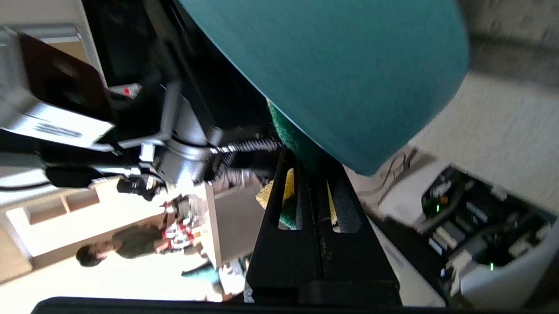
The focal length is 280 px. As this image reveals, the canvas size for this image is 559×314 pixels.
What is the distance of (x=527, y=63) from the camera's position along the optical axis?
0.252 metres

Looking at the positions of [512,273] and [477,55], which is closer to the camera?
[477,55]

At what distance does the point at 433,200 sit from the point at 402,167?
18.6 cm

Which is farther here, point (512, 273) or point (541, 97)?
point (512, 273)

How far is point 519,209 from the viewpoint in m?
0.917

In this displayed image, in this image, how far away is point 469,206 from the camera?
101.9 centimetres

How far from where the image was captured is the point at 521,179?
275mm

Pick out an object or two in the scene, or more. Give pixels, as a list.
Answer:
- bowl (349,65)
- sponge (289,188)

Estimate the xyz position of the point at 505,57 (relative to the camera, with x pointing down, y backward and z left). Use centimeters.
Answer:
(-9.9, -26.4, -21.3)

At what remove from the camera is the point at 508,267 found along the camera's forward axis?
1.000 meters

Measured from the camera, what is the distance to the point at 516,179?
278 millimetres

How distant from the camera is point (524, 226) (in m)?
0.958

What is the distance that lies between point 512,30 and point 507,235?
1.045 metres

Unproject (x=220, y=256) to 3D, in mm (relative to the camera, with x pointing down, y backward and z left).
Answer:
(609, -1788, 394)

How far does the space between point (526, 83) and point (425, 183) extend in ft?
3.187

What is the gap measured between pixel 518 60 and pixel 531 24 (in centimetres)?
3.0

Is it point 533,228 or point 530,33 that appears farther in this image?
point 533,228

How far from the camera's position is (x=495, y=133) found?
11.14 inches
